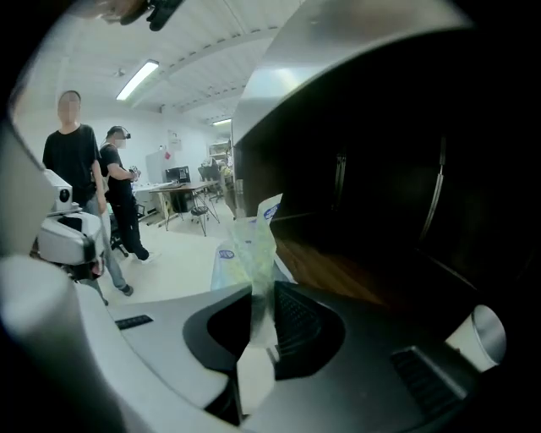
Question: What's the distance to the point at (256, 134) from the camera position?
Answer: 8 inches.

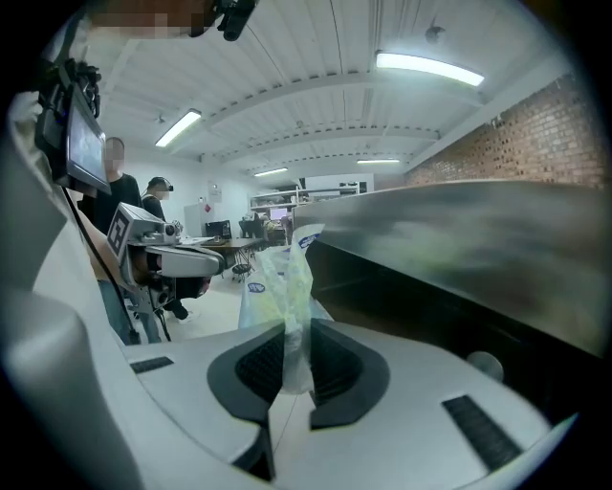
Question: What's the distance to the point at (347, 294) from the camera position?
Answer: 18 inches.

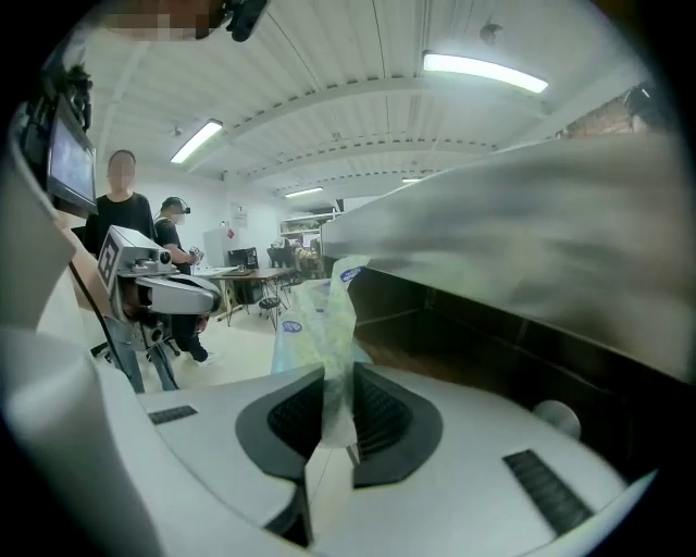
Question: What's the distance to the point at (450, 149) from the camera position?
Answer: 75 inches.

